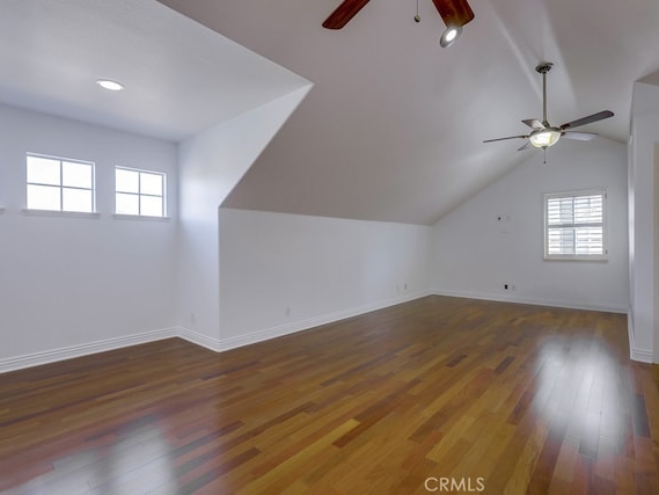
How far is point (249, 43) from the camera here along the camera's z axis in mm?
2263

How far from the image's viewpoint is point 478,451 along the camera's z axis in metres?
1.92

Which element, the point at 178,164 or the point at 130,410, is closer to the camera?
the point at 130,410

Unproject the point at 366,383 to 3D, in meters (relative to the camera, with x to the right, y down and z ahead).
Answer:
(0.32, 1.18, 2.89)

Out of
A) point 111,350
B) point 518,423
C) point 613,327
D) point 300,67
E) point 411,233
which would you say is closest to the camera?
point 518,423

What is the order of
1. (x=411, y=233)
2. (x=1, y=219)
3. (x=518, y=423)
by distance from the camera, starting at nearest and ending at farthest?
(x=518, y=423), (x=1, y=219), (x=411, y=233)

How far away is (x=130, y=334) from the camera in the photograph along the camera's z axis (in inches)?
159

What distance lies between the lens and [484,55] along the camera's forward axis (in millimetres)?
3041

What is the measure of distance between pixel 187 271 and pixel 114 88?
2.20 m

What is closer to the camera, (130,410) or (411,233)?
(130,410)

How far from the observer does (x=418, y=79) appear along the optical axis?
313cm

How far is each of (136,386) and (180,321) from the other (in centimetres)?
160

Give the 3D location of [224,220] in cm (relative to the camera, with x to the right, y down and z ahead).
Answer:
(-120, -30, 378)

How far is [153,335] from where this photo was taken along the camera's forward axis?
4222 mm

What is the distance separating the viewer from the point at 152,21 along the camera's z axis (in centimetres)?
203

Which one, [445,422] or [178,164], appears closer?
[445,422]

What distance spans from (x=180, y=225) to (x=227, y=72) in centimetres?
239

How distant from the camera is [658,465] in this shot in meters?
1.79

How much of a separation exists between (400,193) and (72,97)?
424cm

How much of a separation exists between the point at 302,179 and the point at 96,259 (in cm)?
253

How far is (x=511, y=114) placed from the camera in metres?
4.39

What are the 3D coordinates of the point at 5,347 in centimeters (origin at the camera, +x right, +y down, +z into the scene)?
(-313, 96, 320)

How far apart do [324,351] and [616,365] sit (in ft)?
9.45
